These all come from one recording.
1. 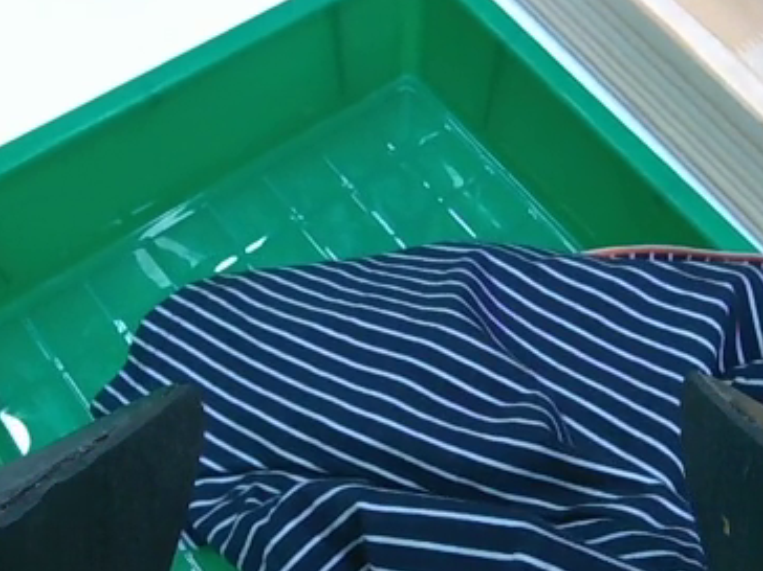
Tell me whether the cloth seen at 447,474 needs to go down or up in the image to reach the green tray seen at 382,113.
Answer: up
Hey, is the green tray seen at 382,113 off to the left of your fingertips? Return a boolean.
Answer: True
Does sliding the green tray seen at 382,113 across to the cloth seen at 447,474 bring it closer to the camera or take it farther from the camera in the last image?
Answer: closer
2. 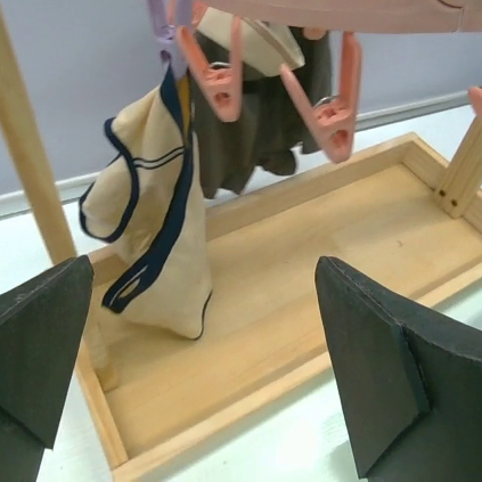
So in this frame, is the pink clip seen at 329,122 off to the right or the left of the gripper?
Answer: right
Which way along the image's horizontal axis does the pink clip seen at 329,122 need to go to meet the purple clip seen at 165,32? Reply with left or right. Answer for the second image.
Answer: left
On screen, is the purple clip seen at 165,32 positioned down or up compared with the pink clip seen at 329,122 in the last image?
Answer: up
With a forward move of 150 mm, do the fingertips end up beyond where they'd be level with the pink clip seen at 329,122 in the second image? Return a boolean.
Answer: True
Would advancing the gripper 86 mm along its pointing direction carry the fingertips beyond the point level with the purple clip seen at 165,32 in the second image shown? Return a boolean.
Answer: False
